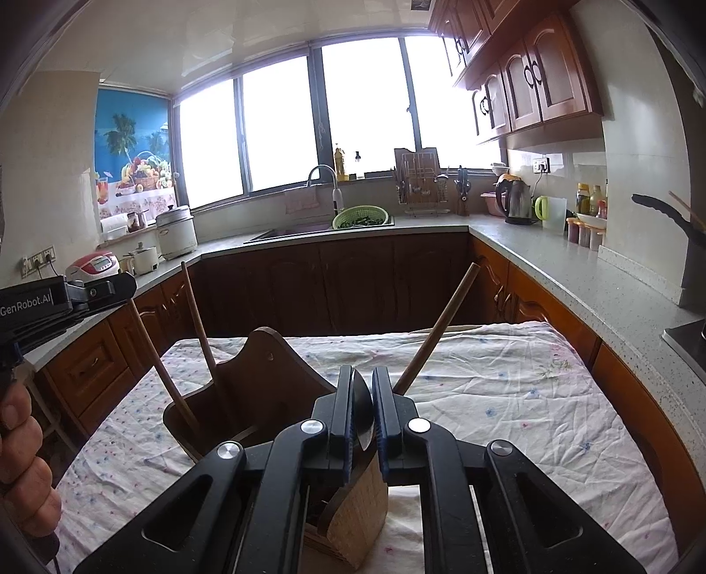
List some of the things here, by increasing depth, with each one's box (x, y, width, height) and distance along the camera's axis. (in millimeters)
wooden chopstick: [128, 298, 75, 140], 156 mm
brown wooden utensil holder: [163, 327, 225, 241], 160 mm
wooden chopstick: [181, 261, 56, 166], 182 mm
spice jar: [577, 222, 14, 25], 682 mm
spice jar: [567, 218, 12, 26], 743 mm
electric kettle: [496, 174, 38, 51], 1096 mm
white rice cooker: [129, 242, 29, 34], 1104 mm
white rice cooker: [156, 206, 42, 54], 1340 mm
green plastic basket: [333, 205, 56, 25], 1509 mm

